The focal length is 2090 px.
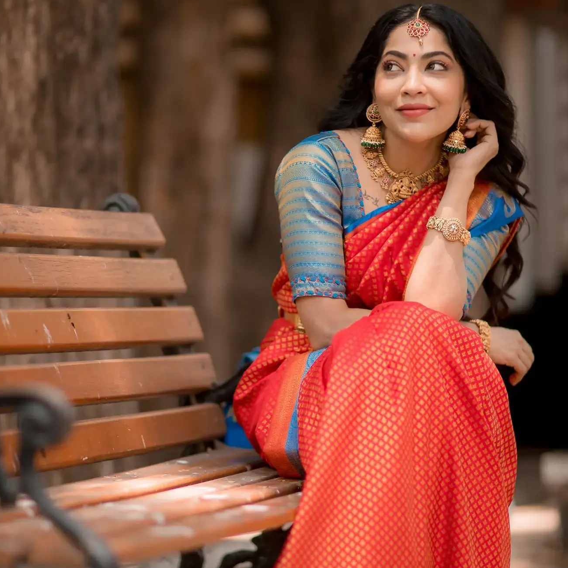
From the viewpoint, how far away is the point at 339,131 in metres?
5.69

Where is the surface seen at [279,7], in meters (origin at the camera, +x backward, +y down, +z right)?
(-13.95, -1.85, -0.03)

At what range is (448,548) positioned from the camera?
175 inches

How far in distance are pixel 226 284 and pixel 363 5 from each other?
1.92m

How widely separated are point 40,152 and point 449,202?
6.52 feet

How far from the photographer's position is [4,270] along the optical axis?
503 cm

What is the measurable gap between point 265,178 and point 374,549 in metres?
10.7

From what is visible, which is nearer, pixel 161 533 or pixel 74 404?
pixel 161 533

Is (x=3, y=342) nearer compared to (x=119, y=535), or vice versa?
(x=119, y=535)

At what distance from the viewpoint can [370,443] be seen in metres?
4.28

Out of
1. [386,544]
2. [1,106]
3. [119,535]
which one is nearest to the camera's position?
[119,535]

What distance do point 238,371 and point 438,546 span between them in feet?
5.05

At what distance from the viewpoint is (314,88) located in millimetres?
13741

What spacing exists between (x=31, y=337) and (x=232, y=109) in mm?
7884

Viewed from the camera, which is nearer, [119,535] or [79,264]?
[119,535]

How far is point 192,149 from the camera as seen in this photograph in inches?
492

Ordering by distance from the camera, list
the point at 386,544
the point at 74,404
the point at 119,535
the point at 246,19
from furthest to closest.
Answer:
the point at 246,19, the point at 74,404, the point at 386,544, the point at 119,535

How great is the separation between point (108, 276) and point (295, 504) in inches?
61.9

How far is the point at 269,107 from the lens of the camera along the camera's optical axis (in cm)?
1458

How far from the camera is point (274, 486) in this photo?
4635 millimetres

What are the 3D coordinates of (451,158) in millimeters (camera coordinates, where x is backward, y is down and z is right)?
(-5576, -334, 445)

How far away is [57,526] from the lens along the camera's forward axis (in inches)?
124

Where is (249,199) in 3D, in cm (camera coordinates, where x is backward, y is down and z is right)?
(-1788, -72, -30)
